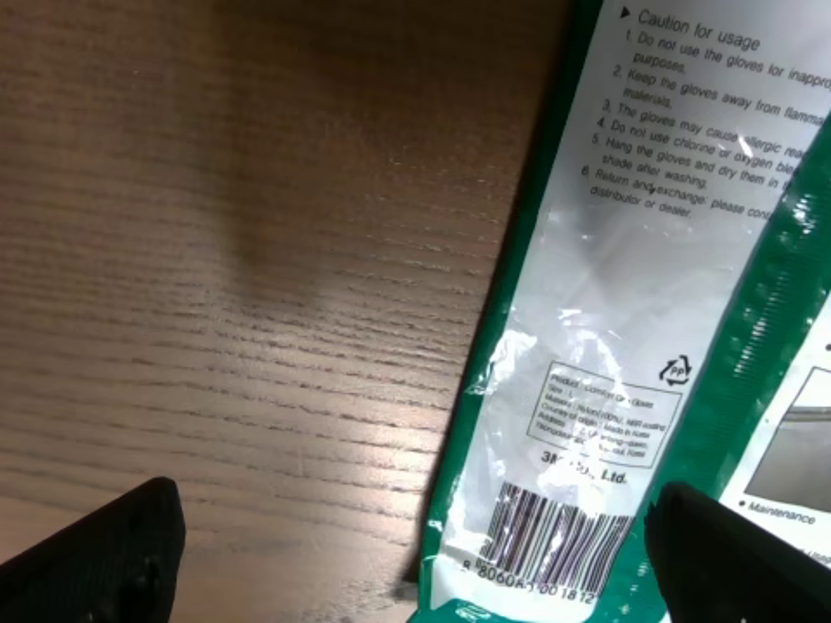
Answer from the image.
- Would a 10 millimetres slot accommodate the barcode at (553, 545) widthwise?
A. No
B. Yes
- A.
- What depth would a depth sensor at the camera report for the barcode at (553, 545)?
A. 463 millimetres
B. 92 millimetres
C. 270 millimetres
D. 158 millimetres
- D.
